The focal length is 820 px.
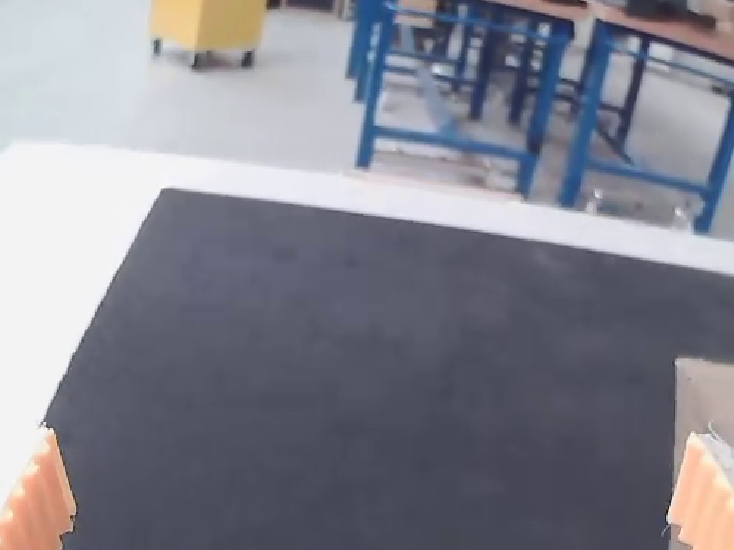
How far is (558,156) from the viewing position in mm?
3933

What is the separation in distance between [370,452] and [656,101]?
5623mm

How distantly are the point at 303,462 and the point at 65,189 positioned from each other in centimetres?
50.2

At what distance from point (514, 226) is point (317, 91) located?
3639 millimetres

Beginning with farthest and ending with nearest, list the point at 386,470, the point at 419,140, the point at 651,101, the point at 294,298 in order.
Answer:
1. the point at 651,101
2. the point at 419,140
3. the point at 294,298
4. the point at 386,470

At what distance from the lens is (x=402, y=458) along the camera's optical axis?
1.836 ft

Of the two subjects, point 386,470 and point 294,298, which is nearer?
point 386,470

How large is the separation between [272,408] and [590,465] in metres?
0.245

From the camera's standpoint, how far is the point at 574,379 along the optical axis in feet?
2.277

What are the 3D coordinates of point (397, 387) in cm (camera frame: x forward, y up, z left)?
(63.7, -8.9, -2.4)

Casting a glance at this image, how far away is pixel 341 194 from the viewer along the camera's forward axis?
3.222ft

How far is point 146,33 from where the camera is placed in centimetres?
516.4

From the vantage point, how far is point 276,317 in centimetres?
69.8

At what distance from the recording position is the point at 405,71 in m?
4.675

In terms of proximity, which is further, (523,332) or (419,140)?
(419,140)

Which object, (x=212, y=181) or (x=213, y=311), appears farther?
(x=212, y=181)

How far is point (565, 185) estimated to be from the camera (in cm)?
332.1

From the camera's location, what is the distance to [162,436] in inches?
20.94

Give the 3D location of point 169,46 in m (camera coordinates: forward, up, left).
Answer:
(4.883, 1.487, 1.269)

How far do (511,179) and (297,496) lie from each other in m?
3.184

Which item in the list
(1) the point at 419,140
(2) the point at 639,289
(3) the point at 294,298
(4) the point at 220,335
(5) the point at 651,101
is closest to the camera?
(4) the point at 220,335

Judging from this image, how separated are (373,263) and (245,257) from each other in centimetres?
13.1

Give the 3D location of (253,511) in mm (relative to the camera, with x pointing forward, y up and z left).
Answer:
(484, -146, 71)
